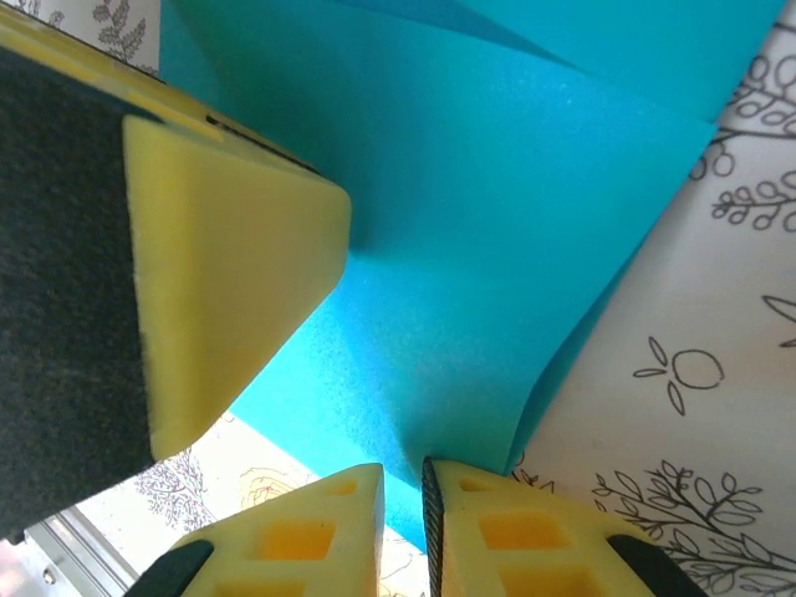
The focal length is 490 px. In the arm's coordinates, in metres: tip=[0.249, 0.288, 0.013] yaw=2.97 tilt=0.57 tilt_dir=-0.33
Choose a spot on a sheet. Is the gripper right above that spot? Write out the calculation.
Sheet: pixel (498, 213)
Going straight down, the gripper lands at: (415, 474)
Offset right in the image ~ 0.015 m
Offset up in the image ~ 0.053 m
Image right, in the arm's axes = (cos(yaw), sin(yaw)) = (cos(2.97), sin(2.97)) = (-0.985, 0.171)
Image up, in the arm's axes = (-sin(yaw), cos(yaw)) = (-0.171, -0.985)
Move = offset right * image right + offset up * image up = 0.015 * (-0.985, 0.171) + 0.053 * (-0.171, -0.985) = (-0.024, -0.050) m
Target = tip + move = (0.249, 0.288) + (-0.024, -0.050) = (0.225, 0.238) m
Distance to move = sqrt((-0.024)**2 + (-0.050)**2) = 0.055 m
Lined up (within 0.02 m)? 0.055 >= 0.02, so no
